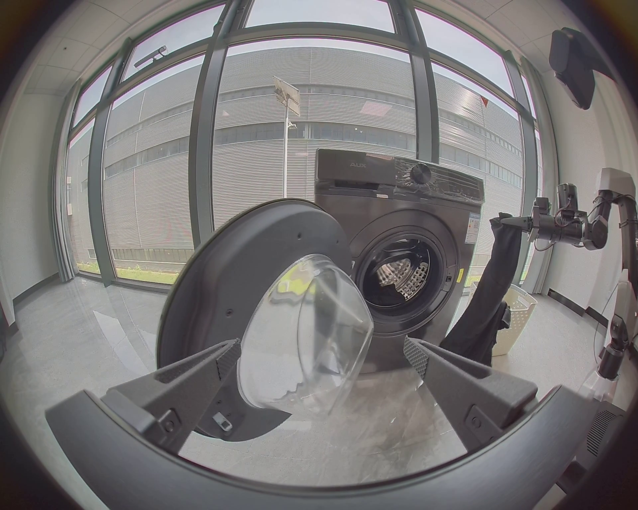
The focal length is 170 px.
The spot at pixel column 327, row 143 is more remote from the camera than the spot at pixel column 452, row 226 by 52.1 cm.
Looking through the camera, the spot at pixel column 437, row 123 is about 79.3 cm away.
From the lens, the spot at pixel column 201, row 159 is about 86.2 cm away.
